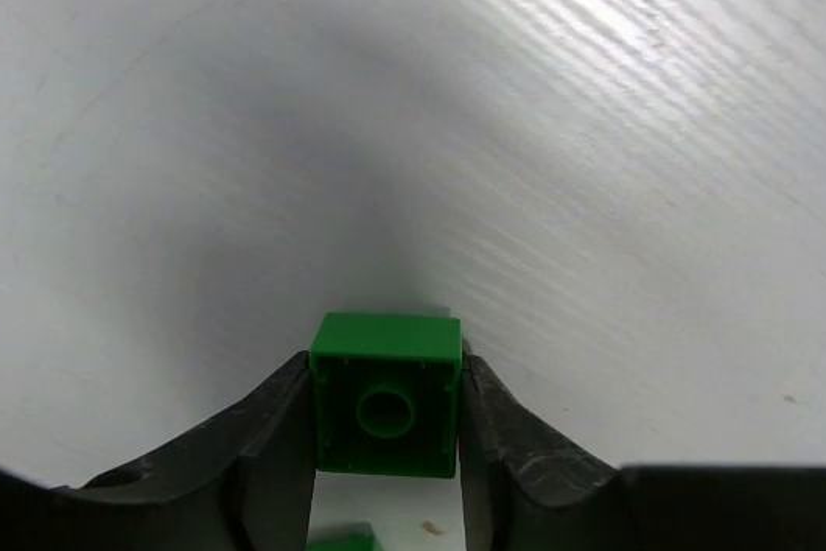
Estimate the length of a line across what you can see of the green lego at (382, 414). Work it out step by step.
True size ≈ 3.6 cm
Edges: (379, 474), (388, 315)
Size in the image = √((388 − 379)² + (474 − 315)²) = 159 px
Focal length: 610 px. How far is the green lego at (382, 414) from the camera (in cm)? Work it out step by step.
Distance from the camera = focal length × true size / size in the image = 610 × 3.6 / 159 = 13.8 cm
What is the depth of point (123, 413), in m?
0.161
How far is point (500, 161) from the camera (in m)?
0.131
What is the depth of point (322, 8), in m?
0.120
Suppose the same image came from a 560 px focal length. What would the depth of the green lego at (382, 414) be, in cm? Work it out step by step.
Distance from the camera = focal length × true size / size in the image = 560 × 3.6 / 159 = 12.7 cm
